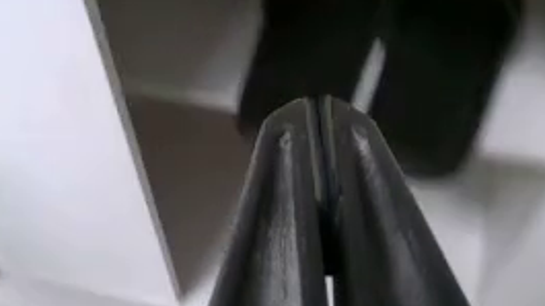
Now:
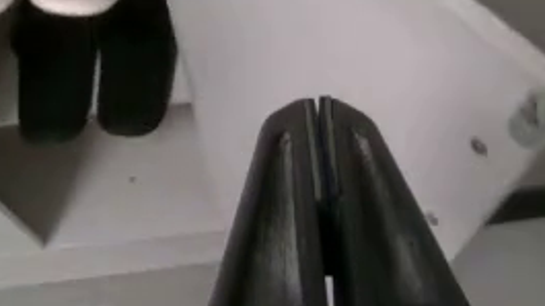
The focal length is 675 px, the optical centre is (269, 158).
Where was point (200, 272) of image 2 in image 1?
out of view
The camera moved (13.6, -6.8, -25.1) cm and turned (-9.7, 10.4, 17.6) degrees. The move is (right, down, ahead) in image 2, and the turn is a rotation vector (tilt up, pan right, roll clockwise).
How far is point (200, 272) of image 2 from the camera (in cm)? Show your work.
Match in image 1: out of view, so can't triangulate
Estimated depth ≈ 96.3 cm
